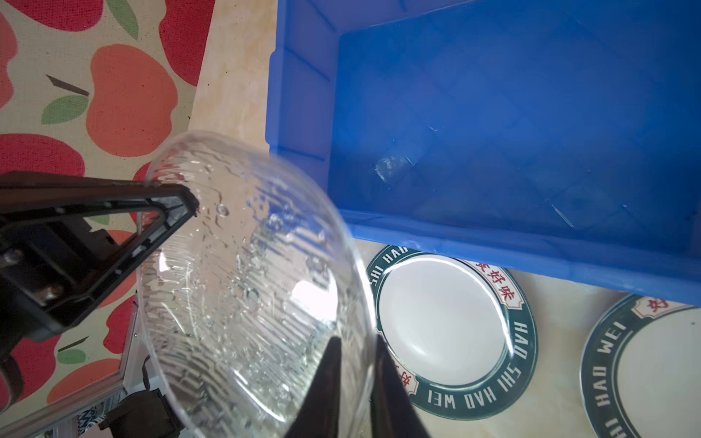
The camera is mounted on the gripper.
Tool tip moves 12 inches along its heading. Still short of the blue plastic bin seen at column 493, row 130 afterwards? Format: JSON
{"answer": false}

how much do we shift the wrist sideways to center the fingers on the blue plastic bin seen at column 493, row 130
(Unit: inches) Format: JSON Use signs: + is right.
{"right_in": 5.4}

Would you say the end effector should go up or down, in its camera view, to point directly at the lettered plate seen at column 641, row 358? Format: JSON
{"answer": "down"}

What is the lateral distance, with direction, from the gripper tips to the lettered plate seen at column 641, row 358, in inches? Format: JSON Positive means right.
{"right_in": 9.1}

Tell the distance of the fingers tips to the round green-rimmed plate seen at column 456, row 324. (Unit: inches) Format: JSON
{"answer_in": 8.5}

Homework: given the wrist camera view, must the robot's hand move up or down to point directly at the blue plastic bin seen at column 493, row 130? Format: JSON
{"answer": "up"}

